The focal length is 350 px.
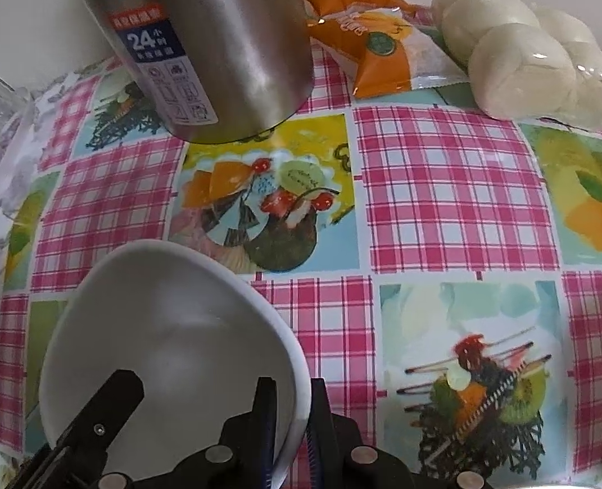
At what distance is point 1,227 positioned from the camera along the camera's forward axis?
24.2cm

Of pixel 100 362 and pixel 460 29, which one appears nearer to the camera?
pixel 100 362

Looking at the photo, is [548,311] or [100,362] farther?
[548,311]

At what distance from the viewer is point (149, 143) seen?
0.245m

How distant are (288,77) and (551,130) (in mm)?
201

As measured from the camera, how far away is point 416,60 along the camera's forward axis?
0.206m

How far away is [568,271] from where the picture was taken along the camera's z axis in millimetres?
166

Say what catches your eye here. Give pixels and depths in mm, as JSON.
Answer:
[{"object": "orange packet", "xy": [369, 47], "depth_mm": 200}, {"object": "steel thermos jug", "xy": [200, 13], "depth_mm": 141}, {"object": "white bowl", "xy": [166, 350], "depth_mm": 155}]

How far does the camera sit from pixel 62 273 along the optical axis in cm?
20.6

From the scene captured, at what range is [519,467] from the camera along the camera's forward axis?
5.04 inches

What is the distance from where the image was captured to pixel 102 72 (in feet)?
0.998

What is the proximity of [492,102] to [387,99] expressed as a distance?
0.076 m

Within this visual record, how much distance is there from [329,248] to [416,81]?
0.137m

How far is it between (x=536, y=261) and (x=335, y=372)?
0.136 meters

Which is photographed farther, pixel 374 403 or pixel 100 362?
pixel 374 403

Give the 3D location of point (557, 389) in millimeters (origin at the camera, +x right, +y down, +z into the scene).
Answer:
(147, 74, 142)

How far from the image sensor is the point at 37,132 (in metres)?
0.290

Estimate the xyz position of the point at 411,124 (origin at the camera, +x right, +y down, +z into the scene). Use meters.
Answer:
(0.074, -0.083, 0.217)
